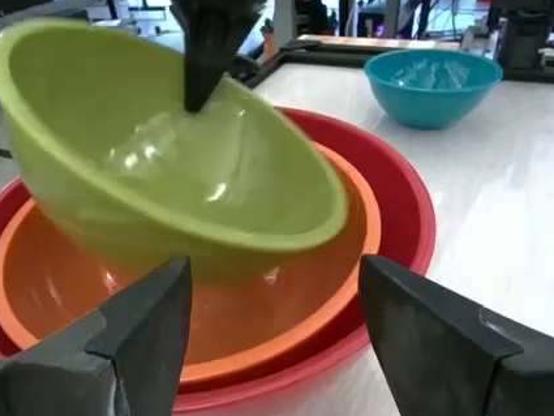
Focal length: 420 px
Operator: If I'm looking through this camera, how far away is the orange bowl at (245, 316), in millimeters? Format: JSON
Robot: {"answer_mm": 272}
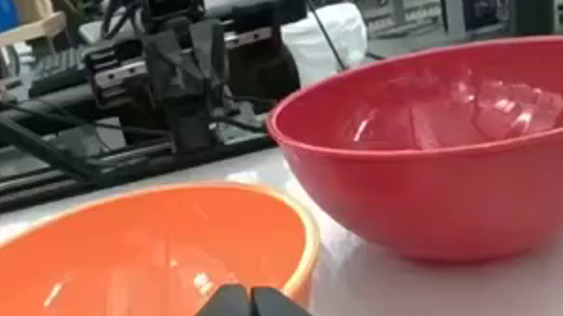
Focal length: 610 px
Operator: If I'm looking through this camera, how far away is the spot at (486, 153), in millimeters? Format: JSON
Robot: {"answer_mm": 344}
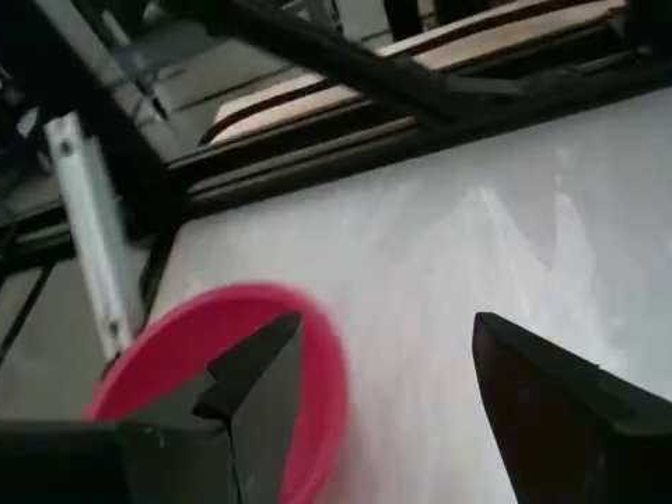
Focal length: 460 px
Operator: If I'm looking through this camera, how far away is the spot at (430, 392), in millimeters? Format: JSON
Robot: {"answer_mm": 211}
